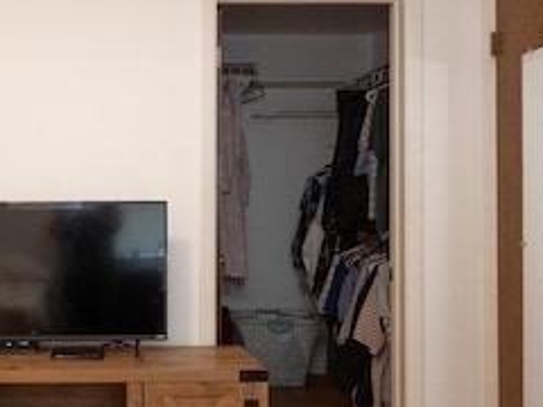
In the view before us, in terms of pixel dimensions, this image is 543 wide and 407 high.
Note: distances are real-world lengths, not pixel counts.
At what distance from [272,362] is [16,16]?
2.97 m

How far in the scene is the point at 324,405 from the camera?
14.7 ft

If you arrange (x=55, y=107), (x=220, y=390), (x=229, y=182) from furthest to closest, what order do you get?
1. (x=229, y=182)
2. (x=55, y=107)
3. (x=220, y=390)

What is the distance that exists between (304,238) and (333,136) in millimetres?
877

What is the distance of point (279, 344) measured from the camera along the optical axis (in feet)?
16.4

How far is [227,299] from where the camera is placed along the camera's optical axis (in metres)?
5.33

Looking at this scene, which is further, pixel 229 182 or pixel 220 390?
pixel 229 182

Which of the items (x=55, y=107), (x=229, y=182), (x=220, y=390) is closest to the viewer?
(x=220, y=390)

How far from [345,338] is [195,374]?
79.6 inches

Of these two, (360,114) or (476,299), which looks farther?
(360,114)

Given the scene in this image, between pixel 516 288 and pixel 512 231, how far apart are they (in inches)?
8.4

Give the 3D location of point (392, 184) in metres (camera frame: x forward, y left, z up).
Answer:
(3.10, -0.48, 0.07)

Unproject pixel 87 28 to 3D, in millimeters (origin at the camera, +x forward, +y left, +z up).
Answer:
(2921, 742, 689)

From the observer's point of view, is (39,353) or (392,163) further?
(392,163)

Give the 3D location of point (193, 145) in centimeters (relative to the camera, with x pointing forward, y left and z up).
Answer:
(291, 32, 22)

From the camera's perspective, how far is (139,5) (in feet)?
9.71

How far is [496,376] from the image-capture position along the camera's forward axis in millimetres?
2888

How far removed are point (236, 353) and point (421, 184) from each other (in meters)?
1.02

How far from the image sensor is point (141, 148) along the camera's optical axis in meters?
2.89

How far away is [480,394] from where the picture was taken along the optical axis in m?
2.95

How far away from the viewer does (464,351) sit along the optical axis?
296 cm

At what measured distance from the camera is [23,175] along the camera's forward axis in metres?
2.81

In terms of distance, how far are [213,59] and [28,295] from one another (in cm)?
119
